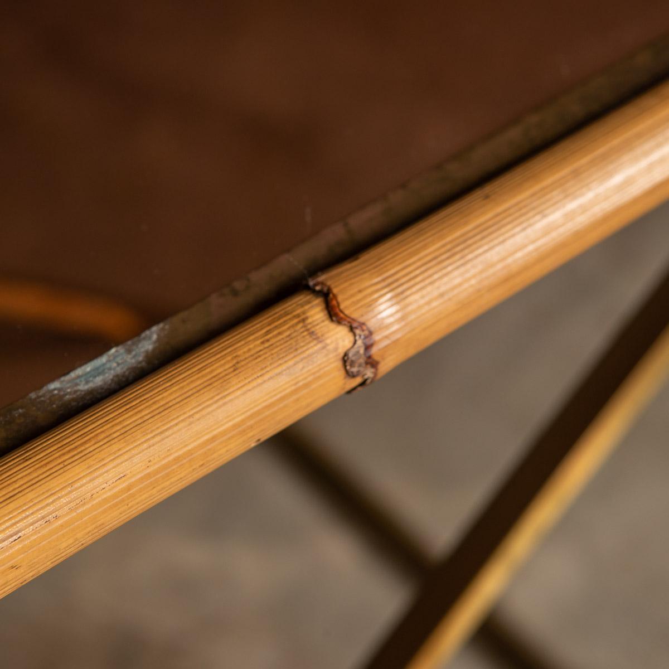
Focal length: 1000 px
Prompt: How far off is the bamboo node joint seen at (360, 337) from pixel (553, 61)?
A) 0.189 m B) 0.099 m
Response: B) 0.099 m

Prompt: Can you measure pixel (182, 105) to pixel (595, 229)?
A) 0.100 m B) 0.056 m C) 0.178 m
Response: A) 0.100 m

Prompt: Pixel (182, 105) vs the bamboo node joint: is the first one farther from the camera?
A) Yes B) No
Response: A) Yes

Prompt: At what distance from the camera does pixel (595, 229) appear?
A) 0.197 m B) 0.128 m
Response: A) 0.197 m

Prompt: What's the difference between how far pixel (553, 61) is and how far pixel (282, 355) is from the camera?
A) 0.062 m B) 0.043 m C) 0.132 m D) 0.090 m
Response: A) 0.062 m

